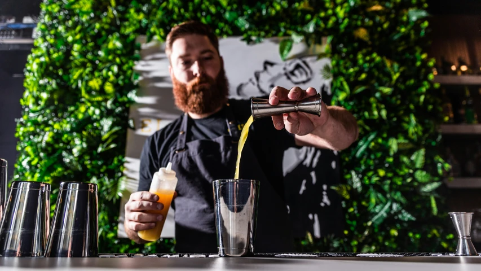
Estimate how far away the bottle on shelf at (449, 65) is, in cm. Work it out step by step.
Opposite edges: (438, 68), (457, 68)
True size ≈ 12.5 cm
Size in the image = 457 - 438 = 19 px
Focal length ≈ 380 px
Depth = focal length × true size / size in the image = 380 × 12.5 / 19 = 250.0 cm
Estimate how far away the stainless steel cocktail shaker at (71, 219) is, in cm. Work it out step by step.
Opposite edges: (71, 181), (71, 257)
True size ≈ 15.6 cm
Size in the image = 257 - 181 = 76 px
Depth = focal length × true size / size in the image = 380 × 15.6 / 76 = 78.0 cm
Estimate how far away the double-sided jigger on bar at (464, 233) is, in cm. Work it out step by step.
Opposite edges: (460, 211), (464, 255)
True size ≈ 10.8 cm
Size in the image = √((464 - 460)² + (255 - 211)²) = 44 px
Depth = focal length × true size / size in the image = 380 × 10.8 / 44 = 93.3 cm
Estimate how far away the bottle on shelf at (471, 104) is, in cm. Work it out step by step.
Opposite edges: (472, 85), (472, 123)
True size ≈ 23.9 cm
Size in the image = 123 - 85 = 38 px
Depth = focal length × true size / size in the image = 380 × 23.9 / 38 = 239.0 cm
